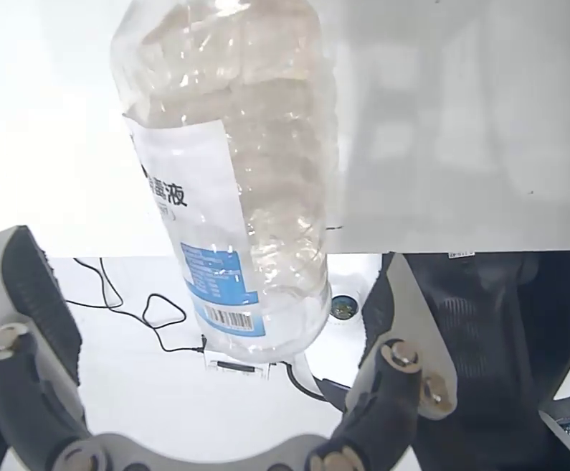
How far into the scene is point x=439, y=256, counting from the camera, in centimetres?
Estimated at 64.0 cm.

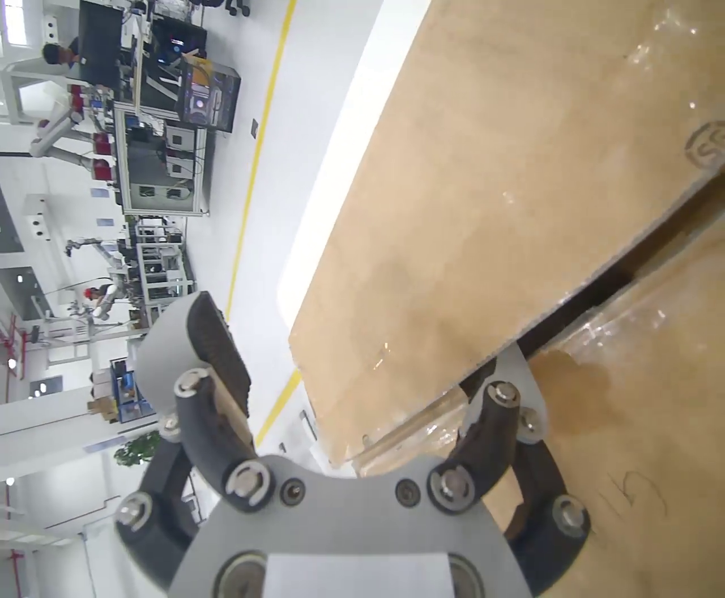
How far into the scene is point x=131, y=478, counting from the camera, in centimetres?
Estimated at 517.5 cm.

